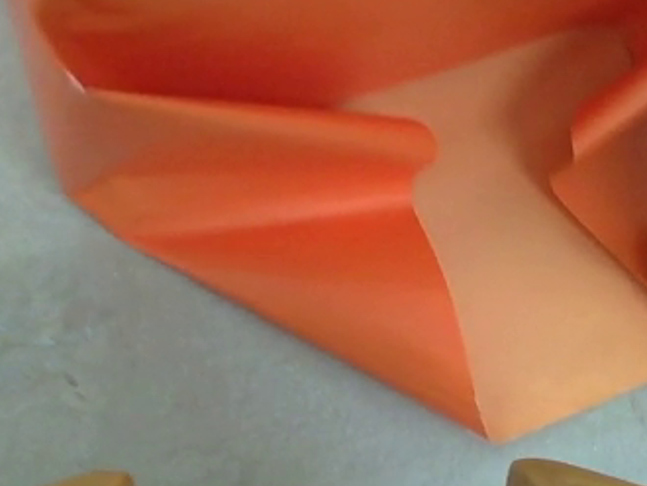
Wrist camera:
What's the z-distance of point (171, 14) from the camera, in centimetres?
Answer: 8.8 centimetres
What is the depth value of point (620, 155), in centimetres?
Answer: 16.7 centimetres
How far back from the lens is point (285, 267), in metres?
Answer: 0.143 metres
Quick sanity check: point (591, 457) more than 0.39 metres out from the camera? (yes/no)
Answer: no
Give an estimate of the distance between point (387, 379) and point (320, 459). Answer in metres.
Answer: 0.019 metres
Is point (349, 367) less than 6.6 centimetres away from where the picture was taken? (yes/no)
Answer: no
